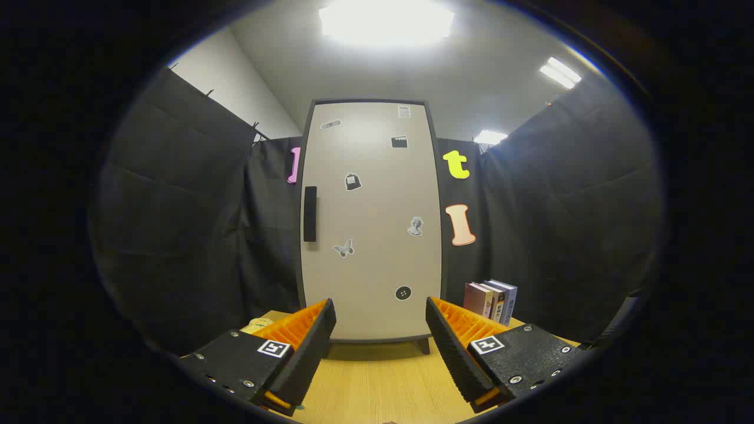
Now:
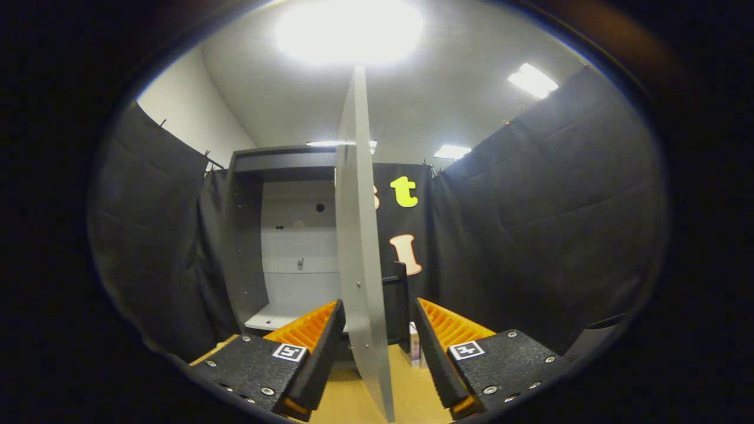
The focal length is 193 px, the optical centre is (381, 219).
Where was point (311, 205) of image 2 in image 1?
hidden
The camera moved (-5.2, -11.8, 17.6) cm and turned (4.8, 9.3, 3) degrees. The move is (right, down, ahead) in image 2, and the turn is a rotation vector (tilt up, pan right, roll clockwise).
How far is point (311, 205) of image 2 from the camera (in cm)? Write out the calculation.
Match in image 1: hidden, so can't triangulate
Depth by eye ≈ 80.4 cm
